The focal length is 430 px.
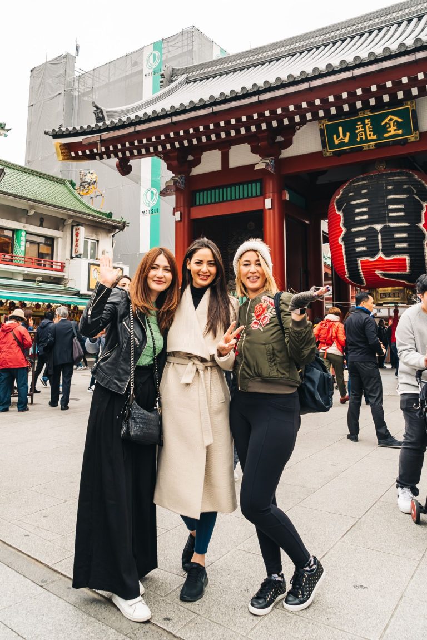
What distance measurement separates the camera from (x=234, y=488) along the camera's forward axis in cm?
227

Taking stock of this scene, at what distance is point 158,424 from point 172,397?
0.50ft

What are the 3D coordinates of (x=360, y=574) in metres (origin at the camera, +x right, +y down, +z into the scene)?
(0.81, 1.40, 2.35)

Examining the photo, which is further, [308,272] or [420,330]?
[308,272]

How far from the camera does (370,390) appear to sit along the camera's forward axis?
17.5 feet

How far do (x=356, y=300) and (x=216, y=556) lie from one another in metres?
4.05

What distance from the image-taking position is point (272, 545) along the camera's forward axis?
2.14 metres

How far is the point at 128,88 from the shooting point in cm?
2553

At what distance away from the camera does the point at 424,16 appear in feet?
28.8

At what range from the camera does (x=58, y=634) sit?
1.88 m

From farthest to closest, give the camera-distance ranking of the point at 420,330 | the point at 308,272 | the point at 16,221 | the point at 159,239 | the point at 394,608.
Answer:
the point at 159,239, the point at 16,221, the point at 308,272, the point at 420,330, the point at 394,608

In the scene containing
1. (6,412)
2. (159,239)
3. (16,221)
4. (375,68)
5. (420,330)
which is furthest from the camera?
(159,239)

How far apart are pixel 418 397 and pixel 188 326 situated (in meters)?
1.94

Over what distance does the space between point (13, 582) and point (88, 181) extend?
2669 cm

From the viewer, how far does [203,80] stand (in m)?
10.8

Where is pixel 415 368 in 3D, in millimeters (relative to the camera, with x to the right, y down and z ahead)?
(1430, 340, 3014)

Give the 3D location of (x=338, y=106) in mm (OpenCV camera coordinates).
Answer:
(1871, -3190, 6355)

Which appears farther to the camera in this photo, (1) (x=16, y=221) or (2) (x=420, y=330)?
(1) (x=16, y=221)

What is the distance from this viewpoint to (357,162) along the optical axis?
7.11 m

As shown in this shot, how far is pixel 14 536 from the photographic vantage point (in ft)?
9.35

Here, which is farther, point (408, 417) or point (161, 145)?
point (161, 145)

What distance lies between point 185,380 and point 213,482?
58 cm

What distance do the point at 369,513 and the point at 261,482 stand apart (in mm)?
1655
